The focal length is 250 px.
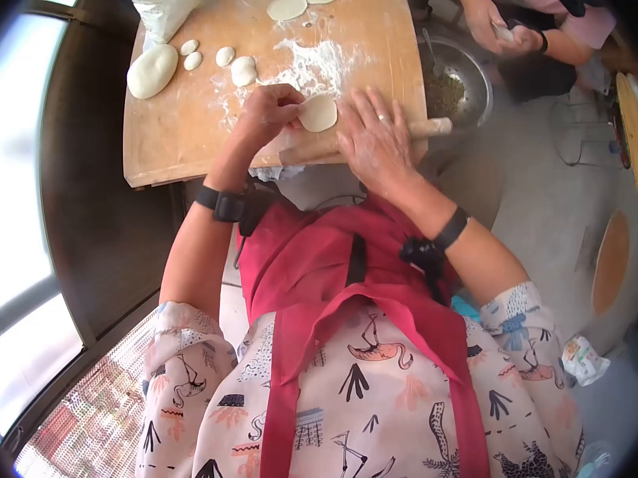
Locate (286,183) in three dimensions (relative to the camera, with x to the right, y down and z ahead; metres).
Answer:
(-0.119, -0.204, 0.884)

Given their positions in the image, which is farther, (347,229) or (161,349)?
(347,229)

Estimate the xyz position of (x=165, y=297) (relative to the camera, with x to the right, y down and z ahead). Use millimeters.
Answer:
(-184, 69, 247)

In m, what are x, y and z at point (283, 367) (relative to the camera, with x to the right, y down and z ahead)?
(-0.029, 0.107, 0.182)

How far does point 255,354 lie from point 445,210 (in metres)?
0.268

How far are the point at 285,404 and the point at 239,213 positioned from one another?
20.0cm

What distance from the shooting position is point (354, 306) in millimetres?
248

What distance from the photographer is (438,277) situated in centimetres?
33.6

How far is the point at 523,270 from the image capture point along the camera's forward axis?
239 millimetres

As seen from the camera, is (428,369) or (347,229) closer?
(428,369)

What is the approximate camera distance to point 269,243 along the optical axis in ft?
1.495

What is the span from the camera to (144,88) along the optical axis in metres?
0.316

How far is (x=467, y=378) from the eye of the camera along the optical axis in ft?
0.502

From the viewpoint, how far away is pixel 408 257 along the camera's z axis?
0.315 m

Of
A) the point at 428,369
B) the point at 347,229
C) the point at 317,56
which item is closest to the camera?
the point at 428,369

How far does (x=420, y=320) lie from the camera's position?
0.208 metres

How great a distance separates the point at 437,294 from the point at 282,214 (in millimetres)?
332

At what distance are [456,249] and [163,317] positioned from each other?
1.165 ft

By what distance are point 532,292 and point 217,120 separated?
0.536m

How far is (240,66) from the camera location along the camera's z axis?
0.324 m

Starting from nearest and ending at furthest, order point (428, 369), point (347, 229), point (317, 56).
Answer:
1. point (428, 369)
2. point (317, 56)
3. point (347, 229)

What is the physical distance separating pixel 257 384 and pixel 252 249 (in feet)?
0.972

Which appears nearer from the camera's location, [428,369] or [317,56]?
[428,369]
